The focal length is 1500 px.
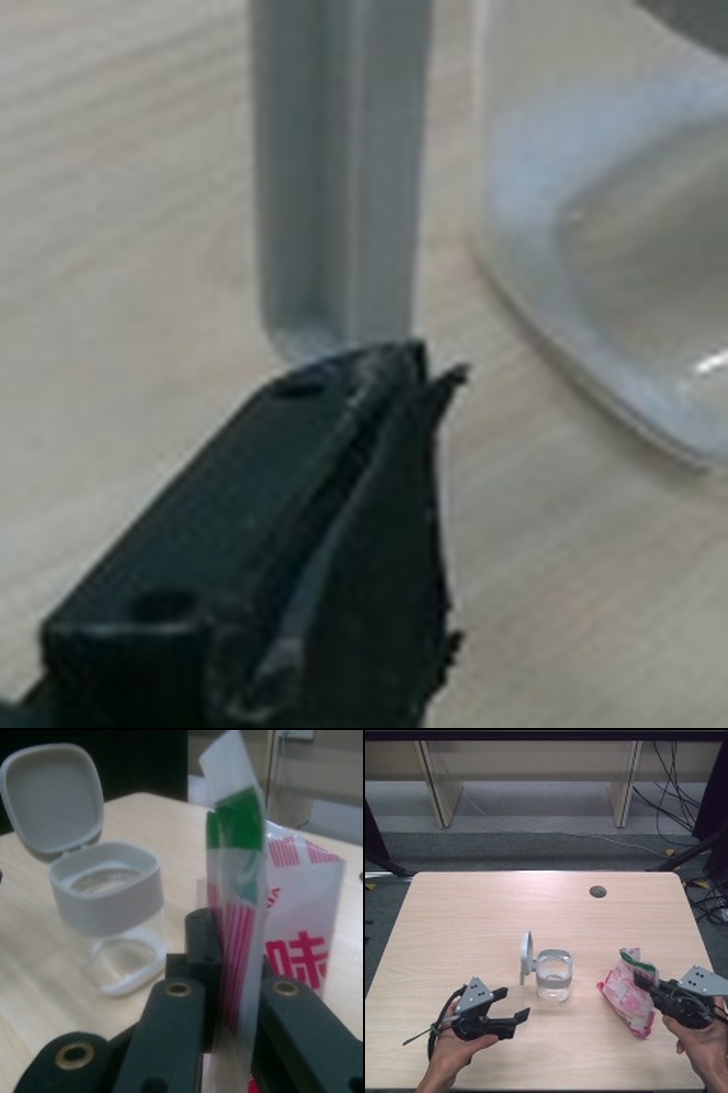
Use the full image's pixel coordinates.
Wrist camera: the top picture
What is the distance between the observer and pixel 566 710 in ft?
0.577

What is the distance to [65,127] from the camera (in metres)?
0.249

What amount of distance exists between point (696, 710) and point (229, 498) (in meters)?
0.107

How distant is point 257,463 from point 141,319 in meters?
0.136

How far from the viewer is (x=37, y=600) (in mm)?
192

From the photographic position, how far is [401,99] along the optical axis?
0.146 m

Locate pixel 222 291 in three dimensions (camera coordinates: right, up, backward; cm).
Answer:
(-1.8, 1.0, -22.4)

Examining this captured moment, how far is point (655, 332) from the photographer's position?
213mm

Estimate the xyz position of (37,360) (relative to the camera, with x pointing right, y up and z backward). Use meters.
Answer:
(-0.041, 0.001, -0.217)

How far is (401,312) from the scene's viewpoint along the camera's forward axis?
0.166 meters

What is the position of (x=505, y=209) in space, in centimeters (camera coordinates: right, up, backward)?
(2.1, 2.3, -22.4)

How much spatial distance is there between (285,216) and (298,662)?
0.327 ft

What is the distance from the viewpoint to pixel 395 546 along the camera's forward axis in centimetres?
9.1

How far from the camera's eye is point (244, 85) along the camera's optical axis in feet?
0.834

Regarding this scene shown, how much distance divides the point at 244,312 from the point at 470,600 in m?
0.057

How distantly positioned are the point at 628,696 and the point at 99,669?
0.375 ft

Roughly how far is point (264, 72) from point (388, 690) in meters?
0.085

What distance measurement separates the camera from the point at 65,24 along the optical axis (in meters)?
0.267
